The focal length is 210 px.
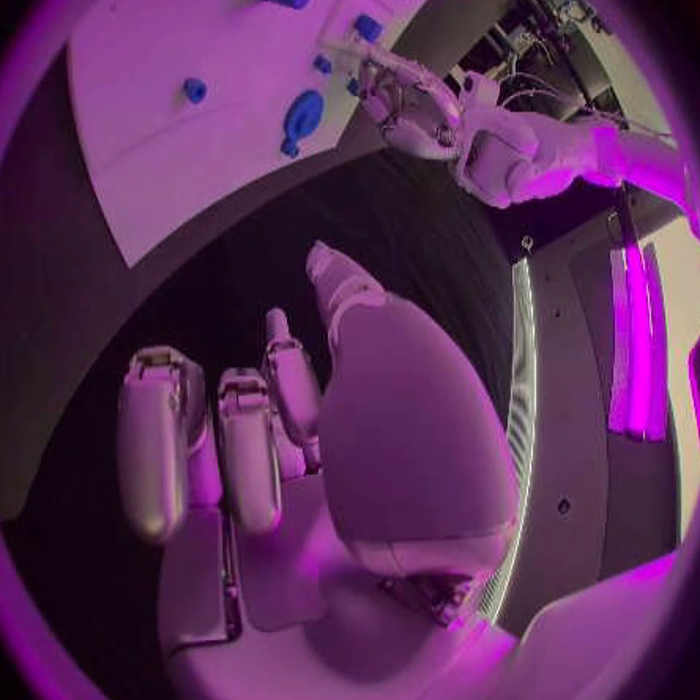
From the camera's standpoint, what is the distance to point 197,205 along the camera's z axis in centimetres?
18.4

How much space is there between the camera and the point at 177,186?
137 mm

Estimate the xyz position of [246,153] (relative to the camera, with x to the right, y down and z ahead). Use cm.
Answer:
(-11.8, -18.4, 18.9)

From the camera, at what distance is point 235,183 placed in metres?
0.214

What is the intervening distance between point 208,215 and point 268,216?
14.0cm

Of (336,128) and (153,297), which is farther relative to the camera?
(336,128)

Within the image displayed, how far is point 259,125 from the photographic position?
0.556 feet

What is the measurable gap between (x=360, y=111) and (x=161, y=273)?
42.5 cm

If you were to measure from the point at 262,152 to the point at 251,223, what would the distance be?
0.427 ft

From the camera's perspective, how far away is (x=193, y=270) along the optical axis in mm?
251

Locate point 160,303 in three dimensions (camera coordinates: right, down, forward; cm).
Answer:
(-25.8, -5.1, 21.7)

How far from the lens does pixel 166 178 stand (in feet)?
0.392

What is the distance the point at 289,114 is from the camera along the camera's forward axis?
18.7 centimetres

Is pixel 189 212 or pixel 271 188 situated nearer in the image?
pixel 189 212

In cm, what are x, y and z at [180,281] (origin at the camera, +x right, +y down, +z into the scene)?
(-24.0, -7.9, 23.7)

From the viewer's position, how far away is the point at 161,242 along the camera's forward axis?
0.172 m

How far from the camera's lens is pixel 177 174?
127mm

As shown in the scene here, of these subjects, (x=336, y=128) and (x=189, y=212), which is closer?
(x=189, y=212)

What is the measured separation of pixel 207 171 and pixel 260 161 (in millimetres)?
86

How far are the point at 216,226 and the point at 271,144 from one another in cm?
12.6

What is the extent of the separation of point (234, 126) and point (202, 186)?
63 mm
